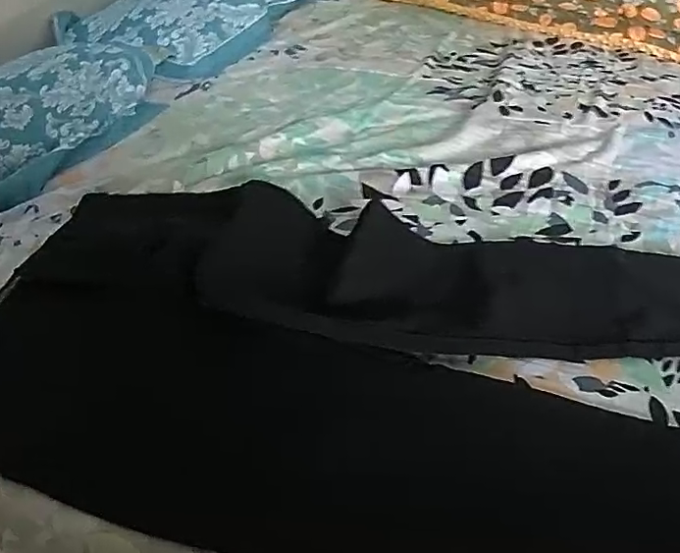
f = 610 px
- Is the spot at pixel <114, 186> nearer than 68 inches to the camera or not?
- Yes.
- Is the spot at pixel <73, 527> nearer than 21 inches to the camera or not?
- Yes.
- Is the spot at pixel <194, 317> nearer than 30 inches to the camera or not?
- Yes.
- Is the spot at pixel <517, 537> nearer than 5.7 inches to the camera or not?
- No.
